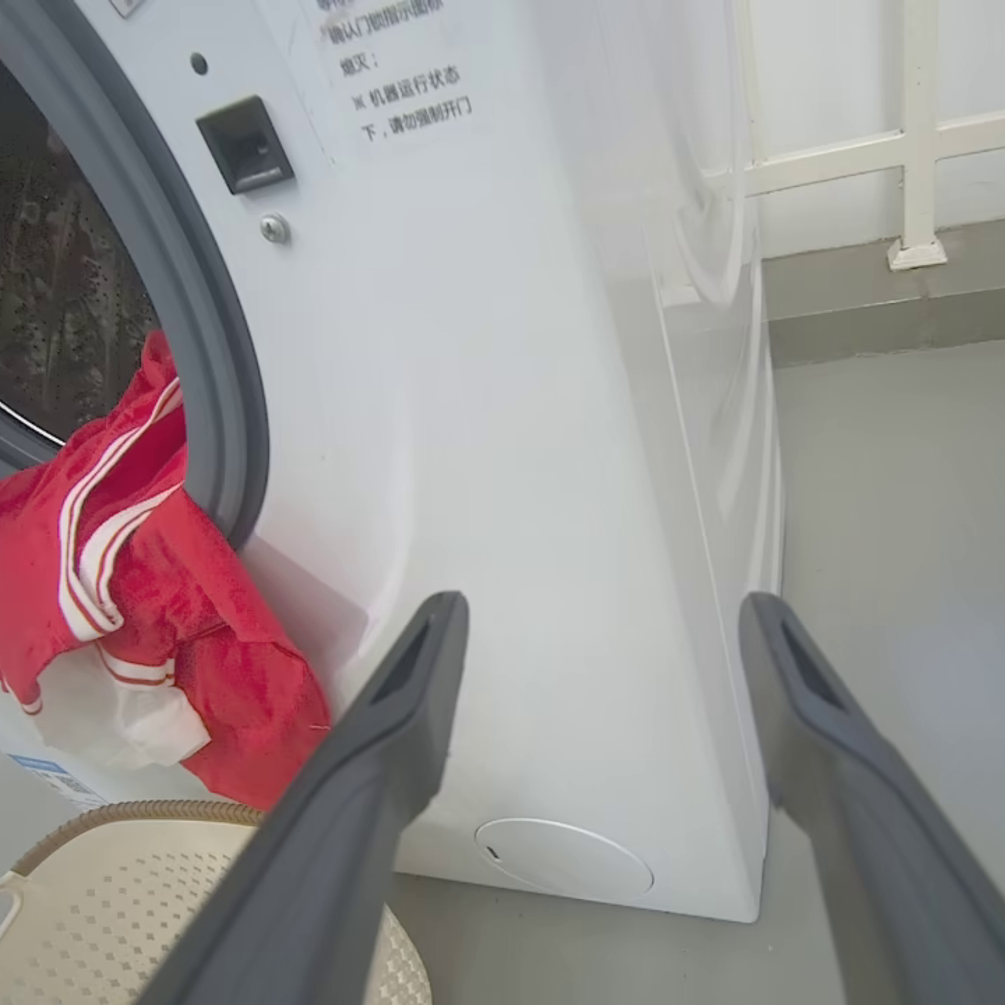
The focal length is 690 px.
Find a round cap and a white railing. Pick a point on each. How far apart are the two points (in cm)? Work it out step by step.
Round cap: at (566, 854), depth ≈ 35.8 cm
White railing: at (919, 138), depth ≈ 72.7 cm
Gap across the image ≈ 68.3 cm
Depth gap = 72.7 - 35.8 = 36.9 cm
Distance = sqrt(gap across the image^2 + depth gap^2) = sqrt(68.3^2 + 36.9^2) = 77.6 cm
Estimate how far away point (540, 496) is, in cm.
19.9
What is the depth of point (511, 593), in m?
0.229
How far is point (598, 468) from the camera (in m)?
0.187
